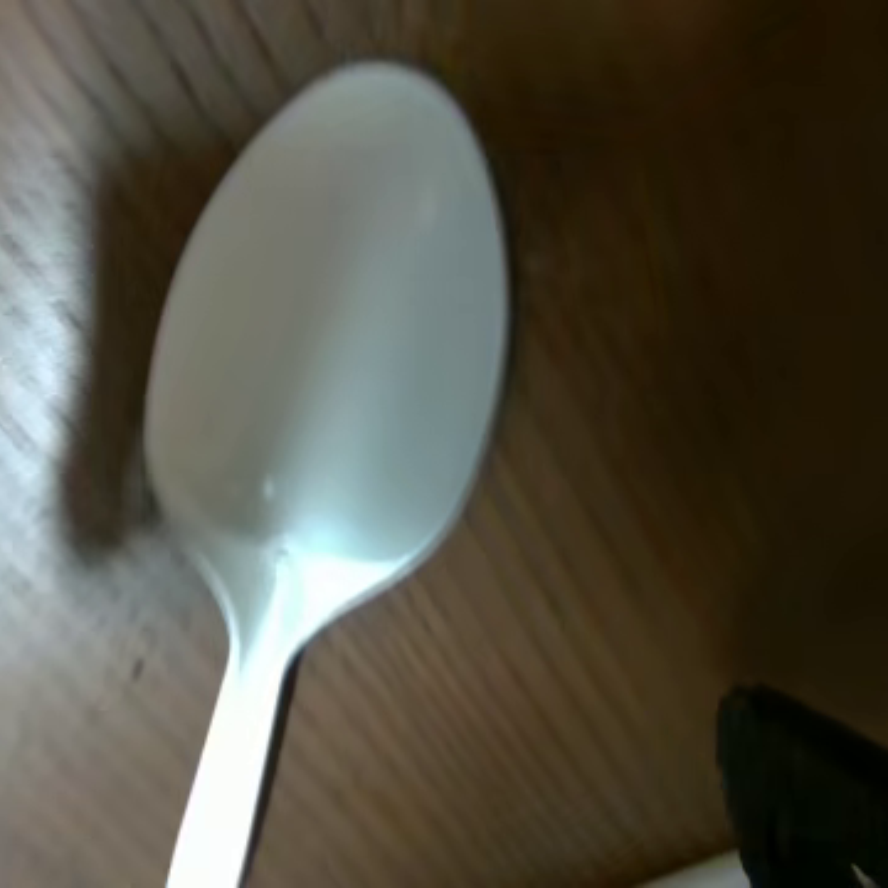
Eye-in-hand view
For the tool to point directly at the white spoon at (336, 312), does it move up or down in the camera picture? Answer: up
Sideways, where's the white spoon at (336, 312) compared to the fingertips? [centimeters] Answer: right by 0.1
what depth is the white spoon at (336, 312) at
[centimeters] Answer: 8.1
